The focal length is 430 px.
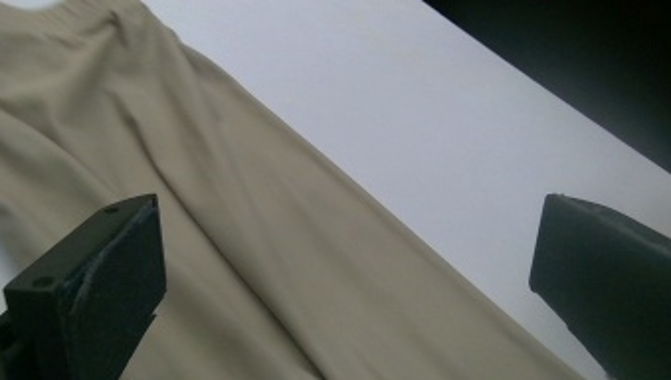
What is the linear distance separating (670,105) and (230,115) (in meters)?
0.50

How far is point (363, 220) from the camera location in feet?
0.80

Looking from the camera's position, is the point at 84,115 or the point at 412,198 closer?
the point at 84,115

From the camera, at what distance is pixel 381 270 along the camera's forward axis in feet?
0.74

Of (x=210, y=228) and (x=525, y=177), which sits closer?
(x=210, y=228)

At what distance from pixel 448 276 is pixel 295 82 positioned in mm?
168

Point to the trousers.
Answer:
[280,268]

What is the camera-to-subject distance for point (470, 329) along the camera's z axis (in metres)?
0.22

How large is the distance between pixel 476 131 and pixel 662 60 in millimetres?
298

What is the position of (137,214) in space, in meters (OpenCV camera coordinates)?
(-0.038, 0.005, 0.080)

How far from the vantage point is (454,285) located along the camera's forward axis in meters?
0.24

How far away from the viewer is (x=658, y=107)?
1.666 ft

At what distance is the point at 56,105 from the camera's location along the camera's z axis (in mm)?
213

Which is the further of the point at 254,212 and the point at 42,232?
the point at 254,212

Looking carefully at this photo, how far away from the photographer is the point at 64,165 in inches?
7.55

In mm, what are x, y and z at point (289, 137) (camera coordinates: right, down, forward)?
(-29, -32, 267)

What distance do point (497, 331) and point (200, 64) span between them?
241 mm

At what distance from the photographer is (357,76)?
345 mm
